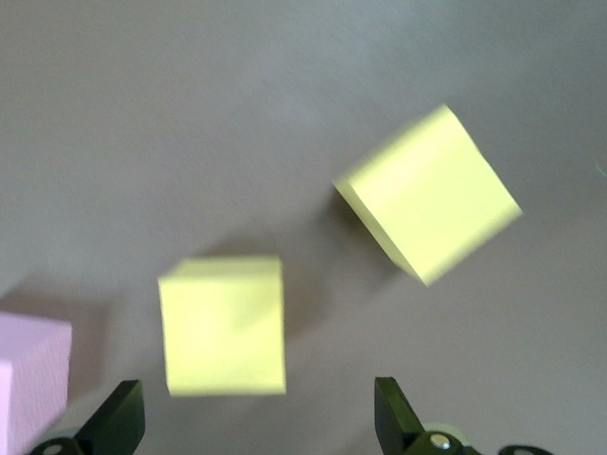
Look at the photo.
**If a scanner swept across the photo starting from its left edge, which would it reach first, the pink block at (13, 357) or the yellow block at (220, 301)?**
the pink block

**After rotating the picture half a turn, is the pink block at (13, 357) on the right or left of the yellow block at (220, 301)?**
right

